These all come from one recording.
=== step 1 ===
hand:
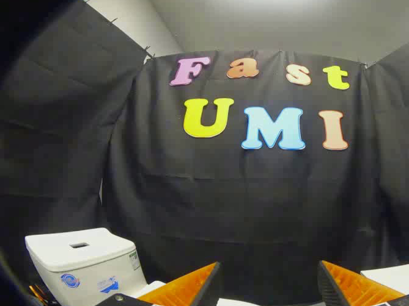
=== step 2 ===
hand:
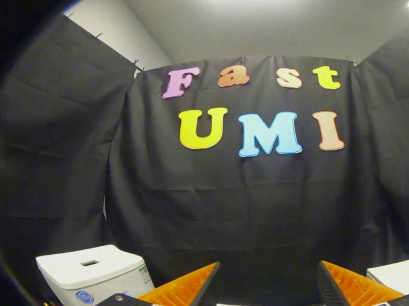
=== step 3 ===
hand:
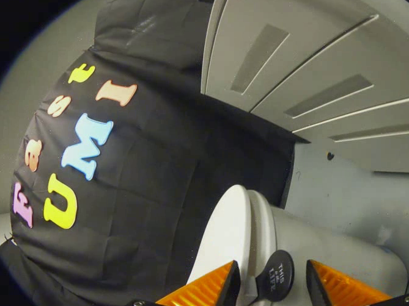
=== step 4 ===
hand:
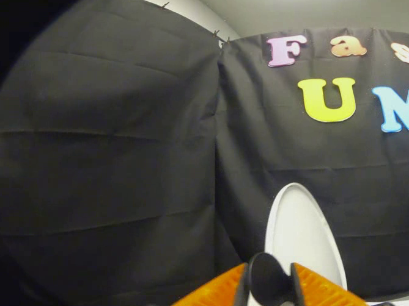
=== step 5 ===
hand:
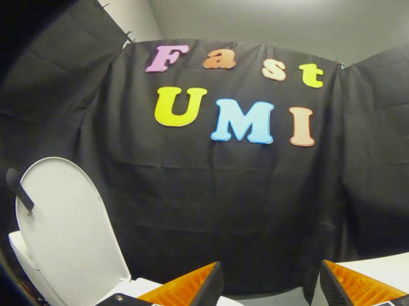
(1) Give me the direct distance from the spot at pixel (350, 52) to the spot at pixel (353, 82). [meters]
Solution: around 0.612 metres
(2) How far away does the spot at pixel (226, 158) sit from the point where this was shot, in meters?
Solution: around 1.138 metres
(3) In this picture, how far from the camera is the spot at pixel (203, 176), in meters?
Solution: around 1.122 metres
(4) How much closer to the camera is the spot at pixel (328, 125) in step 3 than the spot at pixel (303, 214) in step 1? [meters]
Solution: 0.626 metres
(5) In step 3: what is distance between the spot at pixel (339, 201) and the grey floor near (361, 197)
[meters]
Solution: around 0.110 metres
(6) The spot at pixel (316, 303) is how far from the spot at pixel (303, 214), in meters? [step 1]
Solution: around 0.691 metres
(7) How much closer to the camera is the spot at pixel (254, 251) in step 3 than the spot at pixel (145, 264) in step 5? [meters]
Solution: 0.858 metres
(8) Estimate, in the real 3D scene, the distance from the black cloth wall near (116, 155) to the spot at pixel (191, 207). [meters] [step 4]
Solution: around 0.447 metres
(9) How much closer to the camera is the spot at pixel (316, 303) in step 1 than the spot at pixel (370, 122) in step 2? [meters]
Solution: 0.235 metres
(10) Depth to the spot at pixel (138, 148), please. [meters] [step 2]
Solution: around 1.286 metres
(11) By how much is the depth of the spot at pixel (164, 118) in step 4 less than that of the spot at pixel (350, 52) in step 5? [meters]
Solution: 0.379 metres
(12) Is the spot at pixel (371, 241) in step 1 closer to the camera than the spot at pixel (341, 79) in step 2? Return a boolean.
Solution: true
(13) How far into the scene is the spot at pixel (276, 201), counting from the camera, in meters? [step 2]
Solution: around 1.011 metres
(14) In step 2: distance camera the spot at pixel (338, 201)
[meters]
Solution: around 0.923 metres
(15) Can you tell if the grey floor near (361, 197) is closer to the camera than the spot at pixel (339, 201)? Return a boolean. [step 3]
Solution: true
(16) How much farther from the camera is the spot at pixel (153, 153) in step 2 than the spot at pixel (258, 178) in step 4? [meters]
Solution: 0.262 metres
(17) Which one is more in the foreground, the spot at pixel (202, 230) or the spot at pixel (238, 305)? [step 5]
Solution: the spot at pixel (238, 305)
